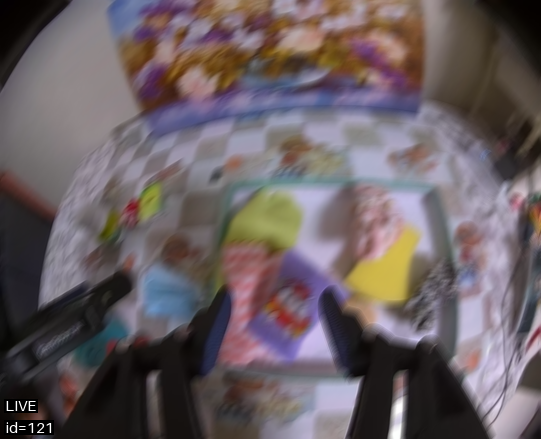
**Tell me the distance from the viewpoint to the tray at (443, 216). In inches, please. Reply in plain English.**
Maybe 8.3 inches.

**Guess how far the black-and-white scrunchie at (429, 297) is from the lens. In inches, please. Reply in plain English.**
The black-and-white scrunchie at (429, 297) sits about 6.7 inches away.

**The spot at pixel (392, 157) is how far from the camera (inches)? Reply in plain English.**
11.0 inches or so.

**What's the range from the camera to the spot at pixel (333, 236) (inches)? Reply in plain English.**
It's 9.9 inches away.

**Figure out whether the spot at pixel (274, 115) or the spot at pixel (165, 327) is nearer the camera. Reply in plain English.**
The spot at pixel (165, 327), I think.

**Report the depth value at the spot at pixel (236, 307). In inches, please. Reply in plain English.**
Somewhere near 8.2 inches.

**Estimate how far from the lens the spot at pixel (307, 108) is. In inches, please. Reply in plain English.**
Its depth is about 13.3 inches.

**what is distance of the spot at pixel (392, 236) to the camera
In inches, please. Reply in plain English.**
I'd say 7.1 inches.

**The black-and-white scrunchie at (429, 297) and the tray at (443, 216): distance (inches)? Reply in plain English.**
Estimated: 4.7 inches.

